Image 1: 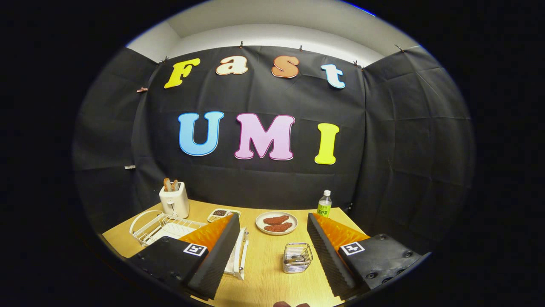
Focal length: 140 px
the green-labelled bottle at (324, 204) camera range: 21.5 in
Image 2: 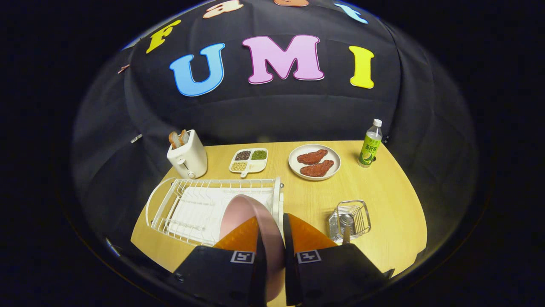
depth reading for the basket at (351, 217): 12.2 in
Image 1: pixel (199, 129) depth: 28.1 in
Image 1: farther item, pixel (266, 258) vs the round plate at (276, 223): the round plate at (276, 223)
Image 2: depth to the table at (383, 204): 12.9 in
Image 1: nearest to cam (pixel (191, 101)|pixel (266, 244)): pixel (266, 244)
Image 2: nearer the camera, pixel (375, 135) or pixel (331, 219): pixel (331, 219)
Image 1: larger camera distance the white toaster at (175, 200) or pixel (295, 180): pixel (295, 180)
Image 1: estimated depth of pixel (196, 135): 28.1 in
